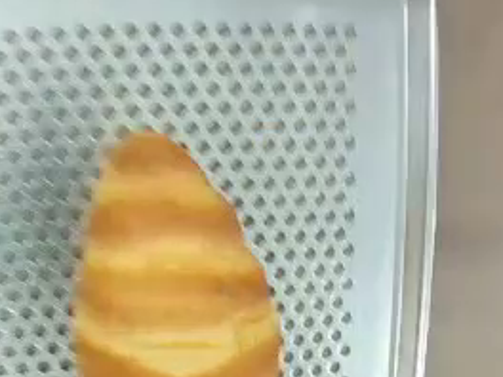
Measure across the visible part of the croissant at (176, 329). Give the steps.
Actual size ≈ 6.6 cm
Endpoints: (74, 344), (276, 316)
Size in the image = √((276 - 74)² + (344 - 316)²) = 204 px
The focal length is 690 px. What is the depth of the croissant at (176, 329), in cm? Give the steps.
Depth = focal length × actual size / size in the image = 690 × 6.6 / 204 = 22.3 cm
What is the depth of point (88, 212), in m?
0.237
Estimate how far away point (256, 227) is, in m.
0.251
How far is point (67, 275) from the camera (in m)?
0.244
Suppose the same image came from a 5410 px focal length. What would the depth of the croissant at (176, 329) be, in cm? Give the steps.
Depth = focal length × actual size / size in the image = 5410 × 6.6 / 204 = 175.0 cm
